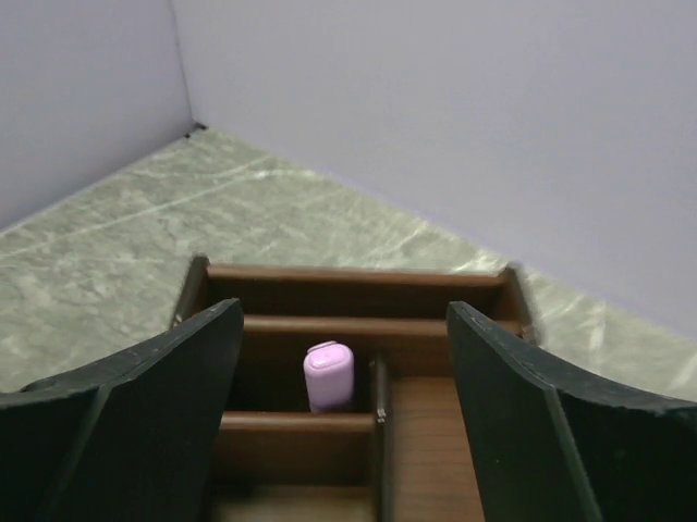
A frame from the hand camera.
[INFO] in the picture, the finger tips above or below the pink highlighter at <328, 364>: above
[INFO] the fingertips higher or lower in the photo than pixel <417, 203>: lower
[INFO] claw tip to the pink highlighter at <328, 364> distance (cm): 6.7
